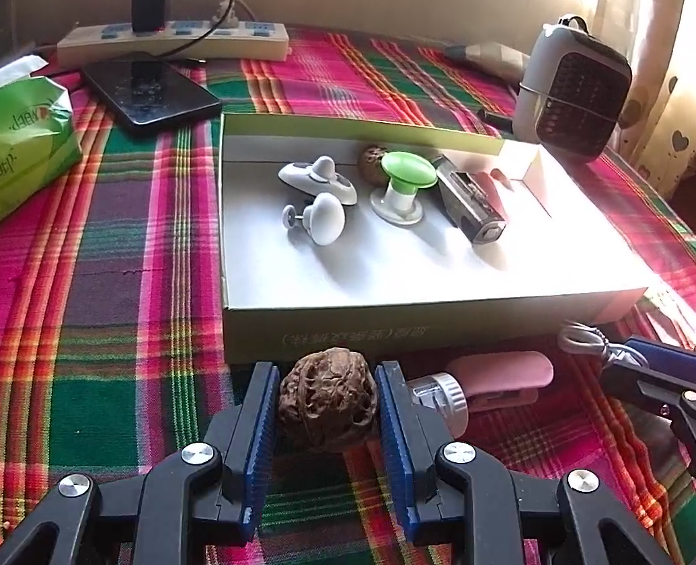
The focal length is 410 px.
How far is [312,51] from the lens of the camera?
0.436 metres

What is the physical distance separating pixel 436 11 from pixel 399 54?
0.135 meters

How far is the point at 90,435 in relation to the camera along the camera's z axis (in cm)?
12.6

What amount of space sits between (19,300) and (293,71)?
1.087 ft

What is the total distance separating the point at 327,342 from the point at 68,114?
205mm

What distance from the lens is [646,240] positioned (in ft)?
1.058

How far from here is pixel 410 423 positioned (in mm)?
91

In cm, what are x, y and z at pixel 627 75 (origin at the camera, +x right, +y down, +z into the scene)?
(28.0, -20.0, 30.3)

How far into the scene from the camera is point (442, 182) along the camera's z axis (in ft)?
0.825

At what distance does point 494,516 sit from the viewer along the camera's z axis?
2.42 inches

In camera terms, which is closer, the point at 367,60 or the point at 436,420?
the point at 436,420

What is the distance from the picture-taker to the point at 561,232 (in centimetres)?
28.0

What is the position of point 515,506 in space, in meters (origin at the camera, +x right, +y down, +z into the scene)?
(0.031, 0.041, 0.063)

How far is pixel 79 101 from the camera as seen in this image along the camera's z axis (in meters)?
0.273

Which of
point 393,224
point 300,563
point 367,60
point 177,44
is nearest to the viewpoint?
point 300,563

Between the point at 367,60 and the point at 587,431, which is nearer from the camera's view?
the point at 587,431

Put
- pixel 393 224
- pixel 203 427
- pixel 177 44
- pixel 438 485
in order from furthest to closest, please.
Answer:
pixel 177 44, pixel 393 224, pixel 203 427, pixel 438 485

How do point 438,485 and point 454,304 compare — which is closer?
point 438,485

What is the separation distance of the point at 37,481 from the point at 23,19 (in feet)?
1.902

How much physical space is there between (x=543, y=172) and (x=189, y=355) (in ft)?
0.919

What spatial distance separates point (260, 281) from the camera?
190mm

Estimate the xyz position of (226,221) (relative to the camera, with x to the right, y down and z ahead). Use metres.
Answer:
(-0.064, -0.032, 0.211)

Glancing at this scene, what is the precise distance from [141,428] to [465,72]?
1.867ft
